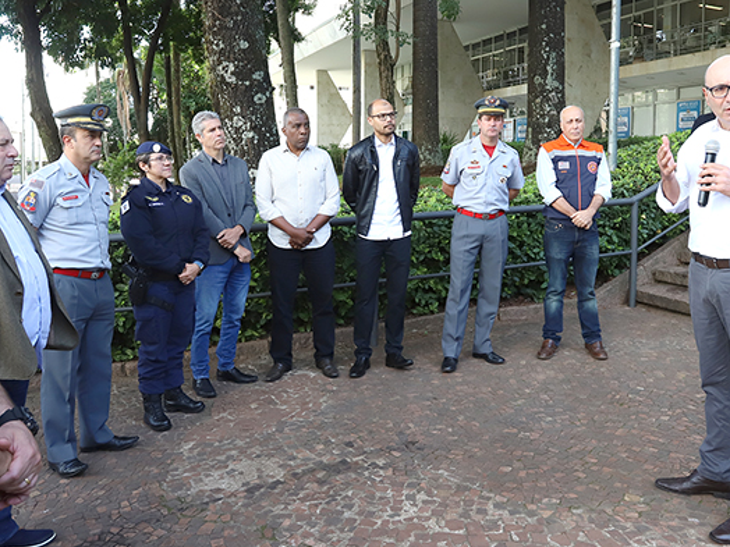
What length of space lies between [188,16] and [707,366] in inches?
723

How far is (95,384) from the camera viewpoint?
14.2ft

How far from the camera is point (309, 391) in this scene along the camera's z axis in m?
5.46

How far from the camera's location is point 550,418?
492 centimetres

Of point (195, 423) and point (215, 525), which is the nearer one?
point (215, 525)

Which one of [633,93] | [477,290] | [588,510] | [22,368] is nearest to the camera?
[22,368]

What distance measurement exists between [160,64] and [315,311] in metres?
29.1

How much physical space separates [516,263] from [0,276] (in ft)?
17.3

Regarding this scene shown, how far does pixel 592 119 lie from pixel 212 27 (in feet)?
63.3

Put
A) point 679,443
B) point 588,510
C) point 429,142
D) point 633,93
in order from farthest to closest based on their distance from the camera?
point 633,93
point 429,142
point 679,443
point 588,510

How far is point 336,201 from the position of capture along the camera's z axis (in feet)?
19.7

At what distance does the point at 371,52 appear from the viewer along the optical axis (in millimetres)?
34488

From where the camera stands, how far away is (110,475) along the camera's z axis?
4.05 meters

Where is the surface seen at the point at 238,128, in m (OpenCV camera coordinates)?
(-1.27, -1.46, 7.34)

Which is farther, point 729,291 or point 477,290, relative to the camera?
point 477,290

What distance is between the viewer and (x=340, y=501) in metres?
3.72

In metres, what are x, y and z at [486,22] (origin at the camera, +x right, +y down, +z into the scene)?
(5.17, -10.75, 32.25)

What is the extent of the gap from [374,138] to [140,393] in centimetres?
276

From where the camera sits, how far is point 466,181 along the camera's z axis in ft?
20.6

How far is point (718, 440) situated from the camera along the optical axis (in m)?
3.77

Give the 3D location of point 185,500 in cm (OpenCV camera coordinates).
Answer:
(-92, 117, 374)

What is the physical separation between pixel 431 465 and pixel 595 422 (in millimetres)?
1290

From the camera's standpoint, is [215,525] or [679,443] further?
[679,443]
